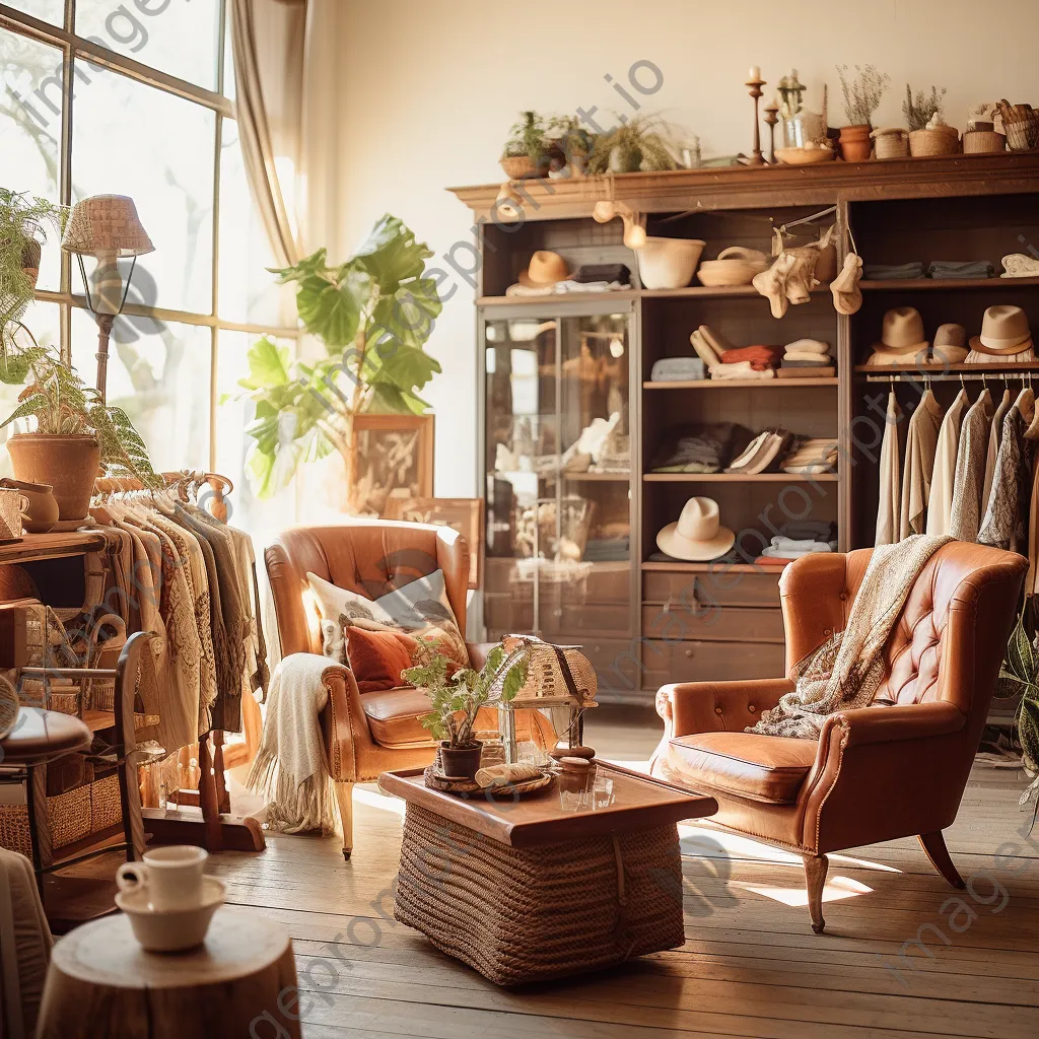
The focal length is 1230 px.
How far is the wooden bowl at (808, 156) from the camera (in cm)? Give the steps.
Opposite edges: (776, 157), (834, 154)
Real size ≈ 24.0 cm
Apparent size = √((834 - 776)² + (157 - 154)²) = 58 px
Distance = focal length · real size / apparent size = 1230 · 24.0 / 58 = 509.0 cm
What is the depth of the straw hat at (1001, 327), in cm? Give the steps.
Opposite edges: (969, 342), (1032, 342)
Real size ≈ 24.7 cm
Apparent size = 1032 - 969 = 63 px
Distance = focal length · real size / apparent size = 1230 · 24.7 / 63 = 482.2 cm
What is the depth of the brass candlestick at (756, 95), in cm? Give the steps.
Opposite edges: (755, 66), (755, 165)
Real size ≈ 41.2 cm
Apparent size = 165 - 66 = 99 px
Distance = focal length · real size / apparent size = 1230 · 41.2 / 99 = 511.9 cm
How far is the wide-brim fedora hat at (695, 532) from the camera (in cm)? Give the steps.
Opposite edges: (656, 537), (735, 536)
Real size ≈ 34.1 cm
Apparent size = √((735 - 656)² + (537 - 536)²) = 79 px
Distance = focal length · real size / apparent size = 1230 · 34.1 / 79 = 530.9 cm
